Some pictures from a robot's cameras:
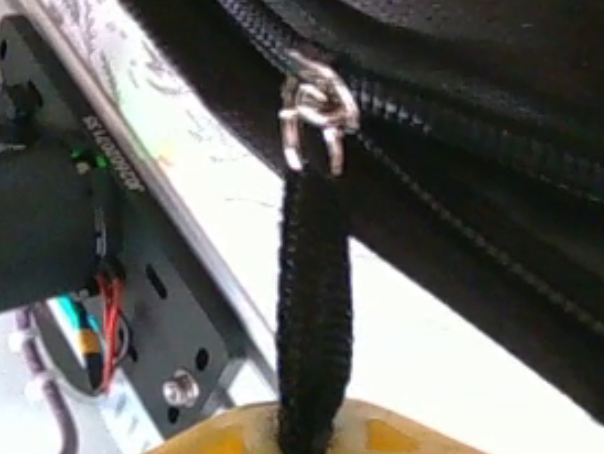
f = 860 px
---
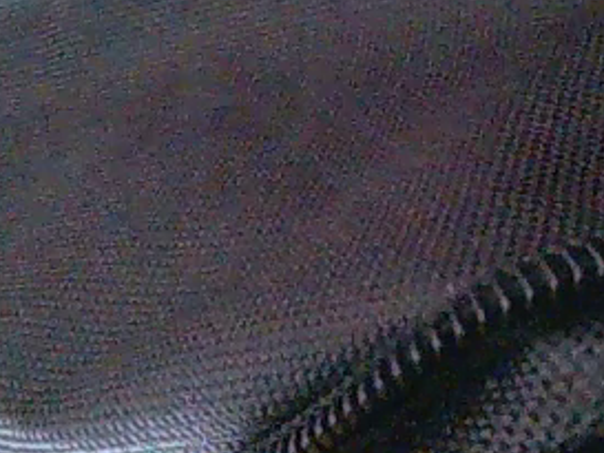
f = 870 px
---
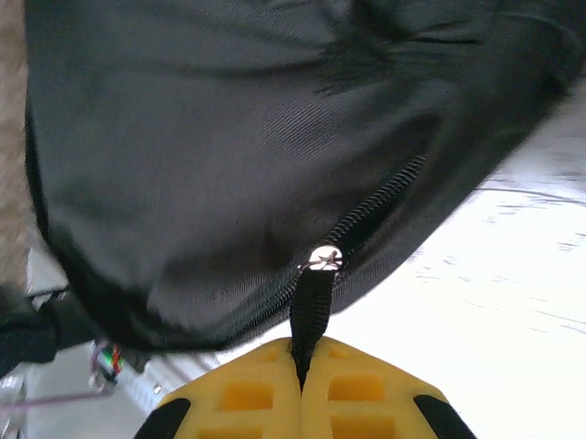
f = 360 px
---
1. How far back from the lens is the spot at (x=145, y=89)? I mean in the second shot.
~15.5 centimetres
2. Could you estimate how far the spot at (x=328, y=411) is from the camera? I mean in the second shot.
~9.1 centimetres
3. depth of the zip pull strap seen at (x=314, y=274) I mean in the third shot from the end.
~9.8 centimetres
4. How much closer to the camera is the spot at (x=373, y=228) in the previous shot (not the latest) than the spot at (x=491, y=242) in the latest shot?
7.2 centimetres
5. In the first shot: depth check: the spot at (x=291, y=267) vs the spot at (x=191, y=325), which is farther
the spot at (x=191, y=325)
